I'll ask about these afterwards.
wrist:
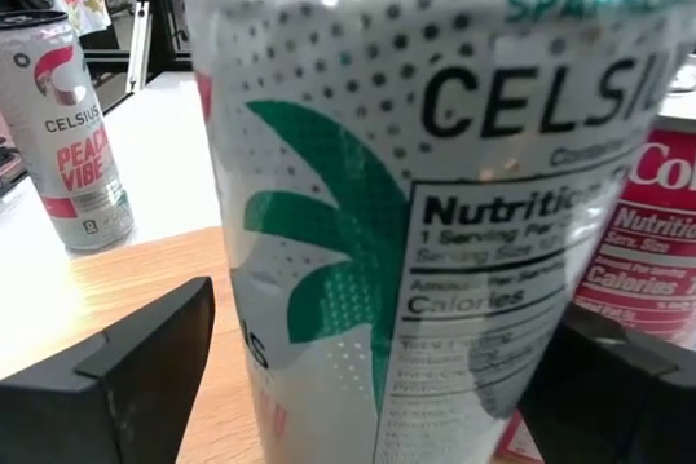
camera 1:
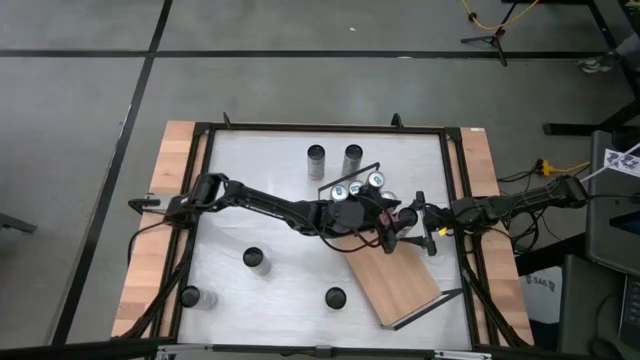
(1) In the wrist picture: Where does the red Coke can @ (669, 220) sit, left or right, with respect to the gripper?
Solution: right
